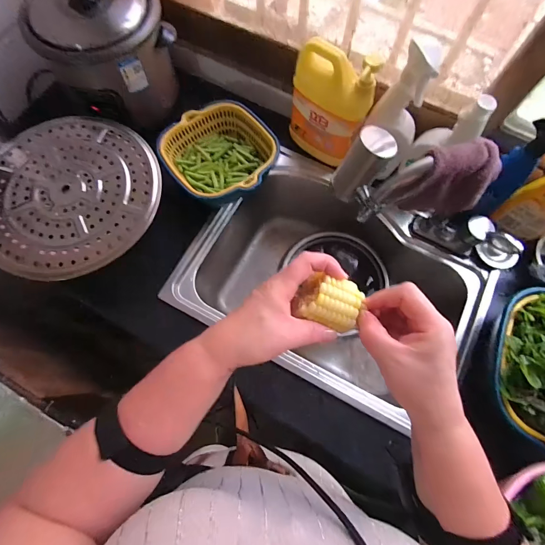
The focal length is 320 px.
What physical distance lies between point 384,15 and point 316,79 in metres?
0.133

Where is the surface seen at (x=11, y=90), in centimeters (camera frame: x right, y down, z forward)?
(-56.3, -39.2, 68.3)

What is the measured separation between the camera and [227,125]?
2.179ft

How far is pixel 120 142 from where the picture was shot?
23.13 inches

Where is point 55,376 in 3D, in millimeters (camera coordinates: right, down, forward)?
(-433, 207, 632)

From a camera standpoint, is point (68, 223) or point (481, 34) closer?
point (481, 34)

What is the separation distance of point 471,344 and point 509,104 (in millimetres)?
417

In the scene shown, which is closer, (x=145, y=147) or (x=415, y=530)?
(x=415, y=530)

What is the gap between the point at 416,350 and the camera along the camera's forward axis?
0.260 meters

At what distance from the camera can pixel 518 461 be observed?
1.816ft

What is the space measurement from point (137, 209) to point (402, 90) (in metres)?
0.483

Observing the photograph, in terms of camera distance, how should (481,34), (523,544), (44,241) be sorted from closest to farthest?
(523,544) → (481,34) → (44,241)

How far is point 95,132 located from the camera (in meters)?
0.597

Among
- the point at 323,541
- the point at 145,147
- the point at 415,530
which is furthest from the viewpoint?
the point at 145,147

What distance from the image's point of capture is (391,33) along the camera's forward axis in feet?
1.681

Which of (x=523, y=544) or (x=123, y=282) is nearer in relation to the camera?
(x=523, y=544)

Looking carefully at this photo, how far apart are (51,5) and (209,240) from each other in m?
0.486

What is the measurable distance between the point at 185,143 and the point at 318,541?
67.0 cm

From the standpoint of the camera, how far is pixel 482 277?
2.081 feet

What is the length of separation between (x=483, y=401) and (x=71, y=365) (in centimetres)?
82.1

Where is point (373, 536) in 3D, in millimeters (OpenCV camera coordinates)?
(74, 193, 230)

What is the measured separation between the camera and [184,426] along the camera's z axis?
0.293 metres

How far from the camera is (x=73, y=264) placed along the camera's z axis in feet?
1.706
